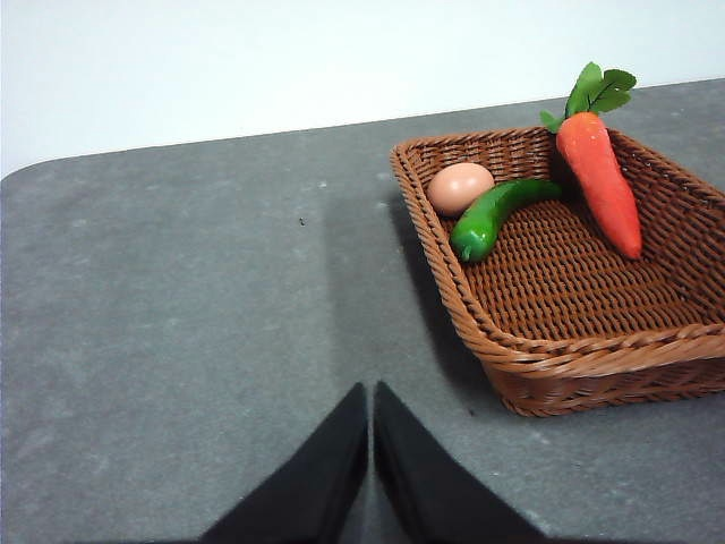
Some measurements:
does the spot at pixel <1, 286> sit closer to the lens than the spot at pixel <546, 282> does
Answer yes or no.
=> No
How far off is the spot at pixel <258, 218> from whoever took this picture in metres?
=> 0.490
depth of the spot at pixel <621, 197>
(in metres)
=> 0.375
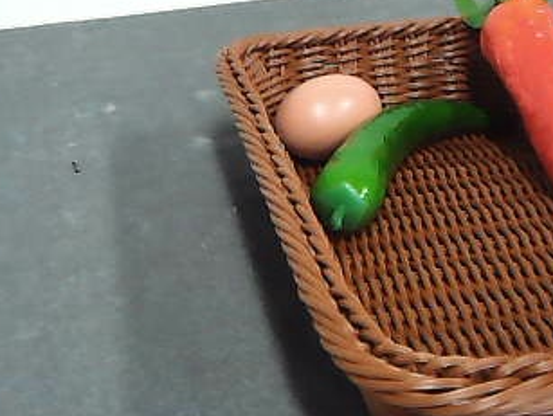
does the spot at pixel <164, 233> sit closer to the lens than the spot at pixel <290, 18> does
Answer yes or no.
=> Yes
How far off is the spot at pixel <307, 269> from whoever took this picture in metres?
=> 0.263
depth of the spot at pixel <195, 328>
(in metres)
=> 0.338
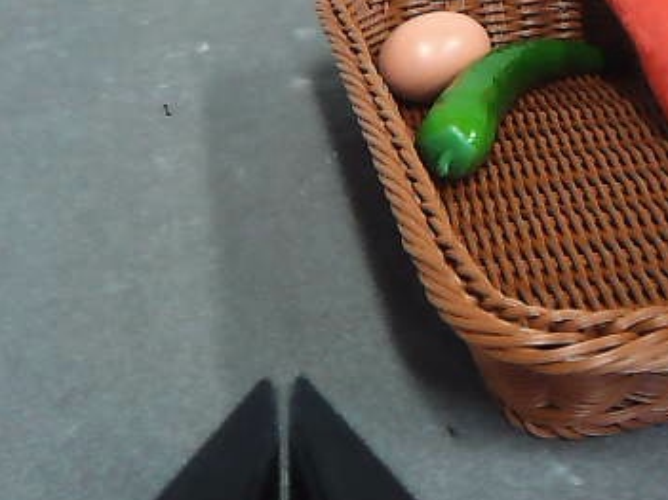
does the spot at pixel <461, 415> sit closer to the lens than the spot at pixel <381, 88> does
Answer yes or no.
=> Yes
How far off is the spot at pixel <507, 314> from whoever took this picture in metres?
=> 0.224
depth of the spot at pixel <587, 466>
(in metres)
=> 0.268
